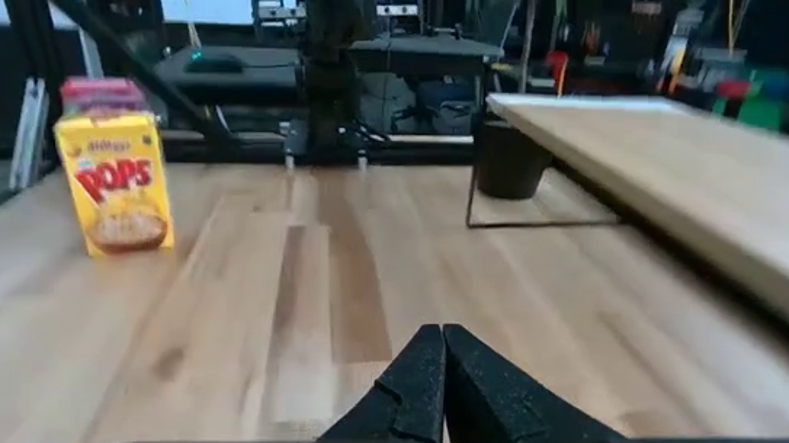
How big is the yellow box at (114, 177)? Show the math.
Actual size ≈ 12.3 cm
Edges: (105, 116), (125, 251)
Size in the image = √((125 - 105)² + (251 - 116)²) = 136 px
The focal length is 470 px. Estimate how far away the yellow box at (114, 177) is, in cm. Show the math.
Depth = focal length × actual size / size in the image = 470 × 12.3 / 136 = 42.5 cm
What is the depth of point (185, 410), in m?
0.284
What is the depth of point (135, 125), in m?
0.399
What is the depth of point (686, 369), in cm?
34.7
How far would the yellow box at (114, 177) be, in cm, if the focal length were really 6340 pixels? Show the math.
Depth = focal length × actual size / size in the image = 6340 × 12.3 / 136 = 573.4 cm
